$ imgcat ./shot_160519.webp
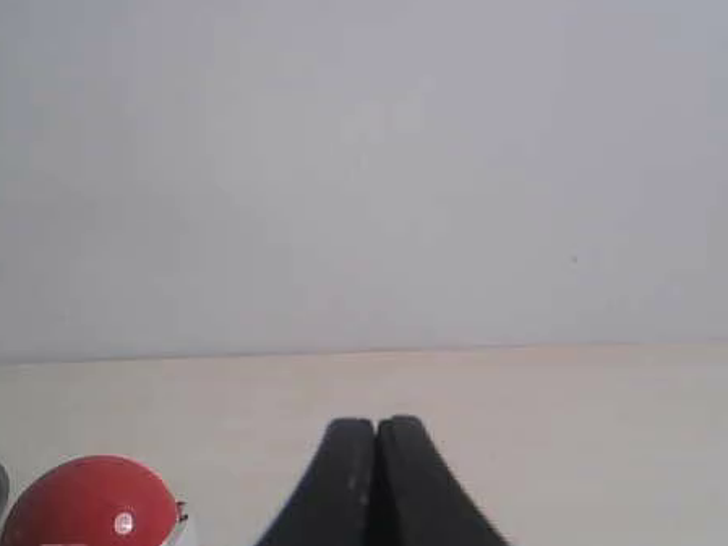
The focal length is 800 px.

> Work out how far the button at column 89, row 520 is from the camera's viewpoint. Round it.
41 cm
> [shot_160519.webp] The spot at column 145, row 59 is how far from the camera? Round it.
63 cm
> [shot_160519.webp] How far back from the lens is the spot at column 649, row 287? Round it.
68 cm
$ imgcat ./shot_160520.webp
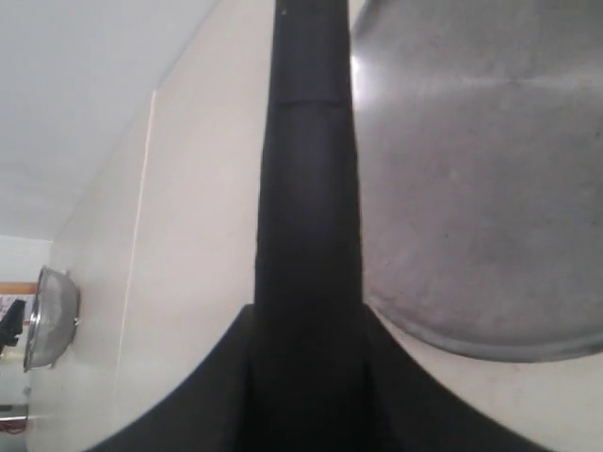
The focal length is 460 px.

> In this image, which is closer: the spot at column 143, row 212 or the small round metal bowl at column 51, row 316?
the spot at column 143, row 212
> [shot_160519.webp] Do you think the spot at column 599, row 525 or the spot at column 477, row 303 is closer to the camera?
the spot at column 599, row 525
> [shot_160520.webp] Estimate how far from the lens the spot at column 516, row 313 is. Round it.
15 cm
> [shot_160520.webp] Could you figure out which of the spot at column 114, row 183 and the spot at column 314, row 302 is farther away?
the spot at column 114, row 183
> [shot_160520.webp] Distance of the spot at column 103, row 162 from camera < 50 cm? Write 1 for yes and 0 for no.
0
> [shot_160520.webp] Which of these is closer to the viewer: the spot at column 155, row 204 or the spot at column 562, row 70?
the spot at column 562, row 70
